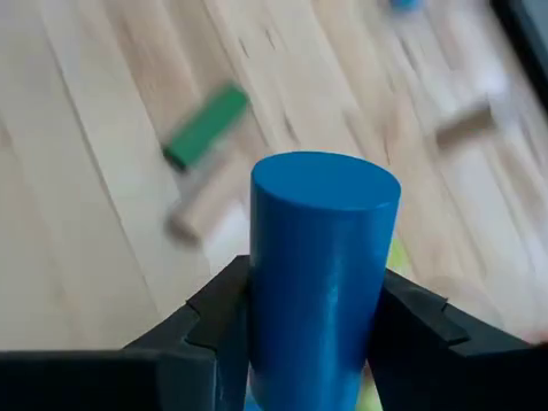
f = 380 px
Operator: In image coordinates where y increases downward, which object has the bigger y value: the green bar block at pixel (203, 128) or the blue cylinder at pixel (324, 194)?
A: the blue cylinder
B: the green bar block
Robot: A
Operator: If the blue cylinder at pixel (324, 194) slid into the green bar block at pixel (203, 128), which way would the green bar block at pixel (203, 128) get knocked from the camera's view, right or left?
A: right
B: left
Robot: B
